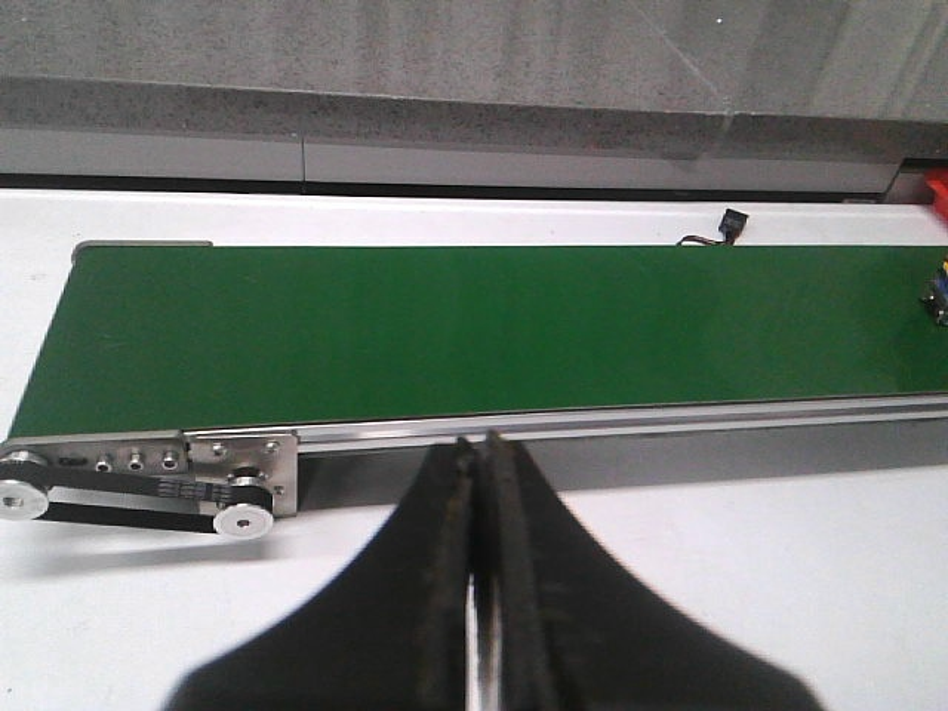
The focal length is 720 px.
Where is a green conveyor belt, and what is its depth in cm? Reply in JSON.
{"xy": [169, 336], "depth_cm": 39.2}
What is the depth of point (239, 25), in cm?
66.2
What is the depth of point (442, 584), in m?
0.075
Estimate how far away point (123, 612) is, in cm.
34.8
